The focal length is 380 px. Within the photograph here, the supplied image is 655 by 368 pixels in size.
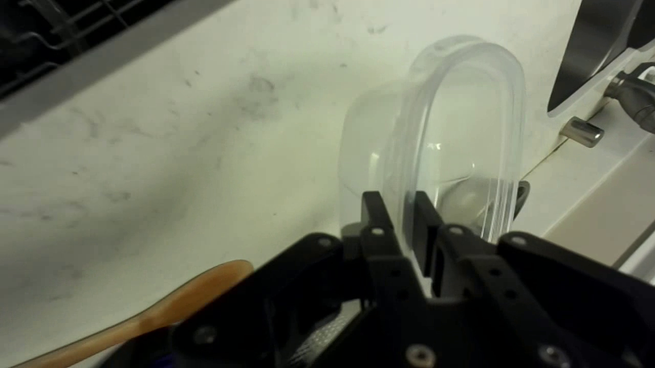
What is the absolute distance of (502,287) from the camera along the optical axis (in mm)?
92

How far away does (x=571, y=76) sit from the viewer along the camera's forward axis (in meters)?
0.696

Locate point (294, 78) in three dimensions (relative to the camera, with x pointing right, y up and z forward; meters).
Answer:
(-0.027, 0.080, 0.283)

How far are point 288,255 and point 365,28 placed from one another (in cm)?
23.6

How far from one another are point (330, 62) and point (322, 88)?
0.021 metres

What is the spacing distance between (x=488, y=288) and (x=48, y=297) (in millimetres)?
300

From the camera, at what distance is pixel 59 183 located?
0.224m

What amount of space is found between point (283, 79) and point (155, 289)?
0.211 m

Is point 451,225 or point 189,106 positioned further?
point 189,106

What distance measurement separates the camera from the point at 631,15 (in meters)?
0.689

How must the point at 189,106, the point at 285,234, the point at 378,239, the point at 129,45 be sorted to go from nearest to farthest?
the point at 378,239 < the point at 129,45 < the point at 189,106 < the point at 285,234

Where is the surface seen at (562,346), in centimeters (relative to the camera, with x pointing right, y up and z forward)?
(4.4, -3.1, 7.1)

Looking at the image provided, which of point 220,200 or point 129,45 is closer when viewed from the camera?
point 129,45

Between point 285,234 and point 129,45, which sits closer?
point 129,45

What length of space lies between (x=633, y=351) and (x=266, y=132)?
9.98 inches

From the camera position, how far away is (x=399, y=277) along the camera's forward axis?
96 millimetres

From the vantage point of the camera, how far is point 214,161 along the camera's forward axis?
28.2cm

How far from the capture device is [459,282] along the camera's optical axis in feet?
0.343

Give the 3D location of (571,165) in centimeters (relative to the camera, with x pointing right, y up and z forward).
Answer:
(50.9, 4.0, 79.1)

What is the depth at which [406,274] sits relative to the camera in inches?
3.83

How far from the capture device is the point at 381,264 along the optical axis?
10.2 centimetres

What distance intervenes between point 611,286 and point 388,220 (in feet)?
0.222

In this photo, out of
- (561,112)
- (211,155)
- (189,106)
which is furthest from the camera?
(561,112)
